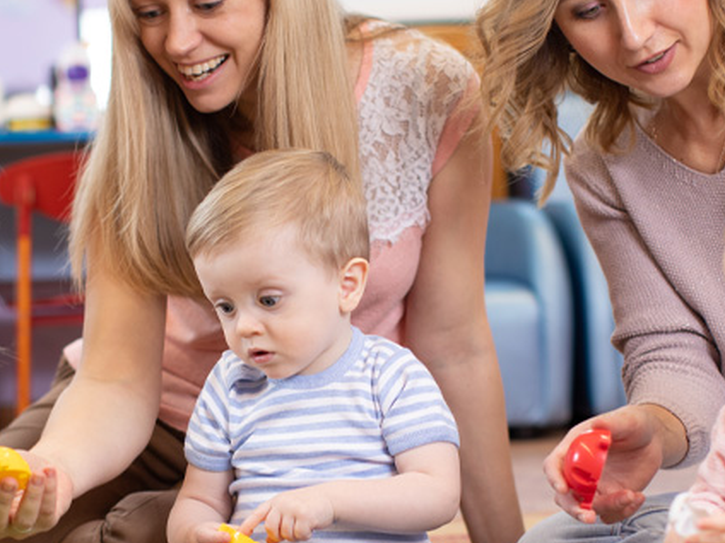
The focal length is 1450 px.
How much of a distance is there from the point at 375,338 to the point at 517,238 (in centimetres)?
185

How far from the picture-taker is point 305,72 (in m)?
1.60

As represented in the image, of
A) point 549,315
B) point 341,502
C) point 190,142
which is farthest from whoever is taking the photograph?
point 549,315

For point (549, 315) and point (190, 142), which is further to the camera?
point (549, 315)

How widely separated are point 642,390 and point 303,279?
0.42 meters

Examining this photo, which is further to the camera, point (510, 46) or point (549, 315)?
point (549, 315)

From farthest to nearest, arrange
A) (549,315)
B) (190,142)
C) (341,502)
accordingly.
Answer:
1. (549,315)
2. (190,142)
3. (341,502)

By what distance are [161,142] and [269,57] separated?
0.16 meters

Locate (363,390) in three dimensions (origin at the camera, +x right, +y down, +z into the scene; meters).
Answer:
(0.00, 0.12, 1.46)

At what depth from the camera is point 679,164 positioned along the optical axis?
164 cm

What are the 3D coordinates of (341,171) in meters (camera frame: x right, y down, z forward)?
(-0.02, -0.10, 1.50)

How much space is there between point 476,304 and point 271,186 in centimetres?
45

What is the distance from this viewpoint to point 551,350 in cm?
328

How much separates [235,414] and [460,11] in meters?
2.91

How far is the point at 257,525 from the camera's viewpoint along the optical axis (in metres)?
1.31

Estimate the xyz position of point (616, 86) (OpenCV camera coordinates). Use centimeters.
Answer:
(28, -21, 167)

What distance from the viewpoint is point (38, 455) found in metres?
1.48

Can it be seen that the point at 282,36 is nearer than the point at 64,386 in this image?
Yes

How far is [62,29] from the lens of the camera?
430 cm

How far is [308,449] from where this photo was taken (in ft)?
4.73

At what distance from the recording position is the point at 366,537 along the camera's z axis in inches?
57.0

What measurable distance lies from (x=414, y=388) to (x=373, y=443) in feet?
0.23

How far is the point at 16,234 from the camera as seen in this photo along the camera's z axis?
409cm
